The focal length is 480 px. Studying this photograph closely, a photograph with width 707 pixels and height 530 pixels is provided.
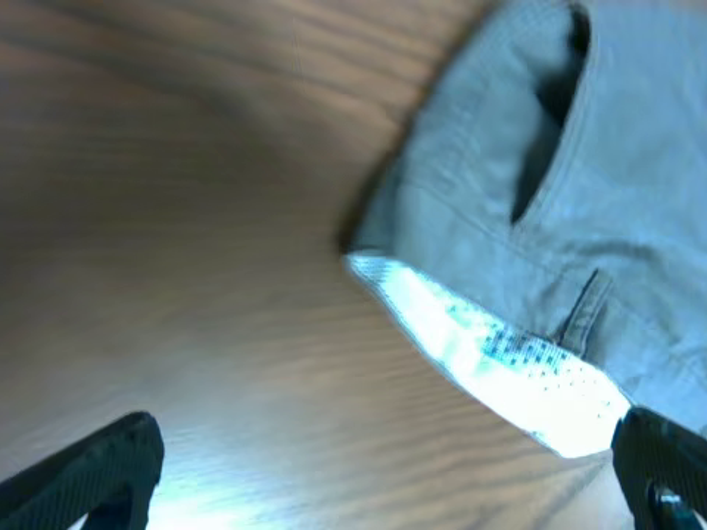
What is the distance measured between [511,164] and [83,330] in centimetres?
20.2

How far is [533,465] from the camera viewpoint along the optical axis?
0.774 feet

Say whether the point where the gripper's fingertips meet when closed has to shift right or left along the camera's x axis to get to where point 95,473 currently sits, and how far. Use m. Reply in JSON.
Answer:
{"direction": "left", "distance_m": 0.046}

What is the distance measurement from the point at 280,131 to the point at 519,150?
0.128 meters

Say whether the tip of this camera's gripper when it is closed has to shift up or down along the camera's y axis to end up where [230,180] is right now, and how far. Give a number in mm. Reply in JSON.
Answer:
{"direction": "up", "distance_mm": 65}

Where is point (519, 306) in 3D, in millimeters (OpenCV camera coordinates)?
(83, 21, 233)

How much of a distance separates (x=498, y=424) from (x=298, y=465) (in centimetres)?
10.2

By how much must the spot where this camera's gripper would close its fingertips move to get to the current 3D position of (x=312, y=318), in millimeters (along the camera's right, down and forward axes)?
(-22, -13, 97)

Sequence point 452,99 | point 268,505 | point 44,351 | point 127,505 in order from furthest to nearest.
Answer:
point 452,99
point 268,505
point 44,351
point 127,505

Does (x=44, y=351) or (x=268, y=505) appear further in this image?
(x=268, y=505)

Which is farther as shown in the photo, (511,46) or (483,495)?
(511,46)

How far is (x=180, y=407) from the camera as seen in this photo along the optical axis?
16.8 centimetres

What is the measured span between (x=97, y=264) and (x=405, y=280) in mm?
114

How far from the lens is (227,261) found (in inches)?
7.05

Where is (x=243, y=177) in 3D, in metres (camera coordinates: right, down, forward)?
(-0.041, -0.033, 0.184)

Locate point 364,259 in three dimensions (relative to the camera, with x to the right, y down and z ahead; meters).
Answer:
(0.005, -0.002, 0.200)

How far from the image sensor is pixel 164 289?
0.169 metres

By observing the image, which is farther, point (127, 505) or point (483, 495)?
point (483, 495)

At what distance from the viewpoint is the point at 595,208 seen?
26.2 centimetres

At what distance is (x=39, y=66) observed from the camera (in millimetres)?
159

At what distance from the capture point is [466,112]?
0.232 m

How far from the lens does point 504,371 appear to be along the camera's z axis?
0.215 meters

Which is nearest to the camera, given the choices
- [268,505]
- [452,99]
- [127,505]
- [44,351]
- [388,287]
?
[127,505]

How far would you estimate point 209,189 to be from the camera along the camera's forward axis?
0.179 meters

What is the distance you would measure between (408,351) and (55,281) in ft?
0.438

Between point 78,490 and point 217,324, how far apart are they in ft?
0.342

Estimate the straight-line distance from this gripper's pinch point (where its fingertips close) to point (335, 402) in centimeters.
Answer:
10.1
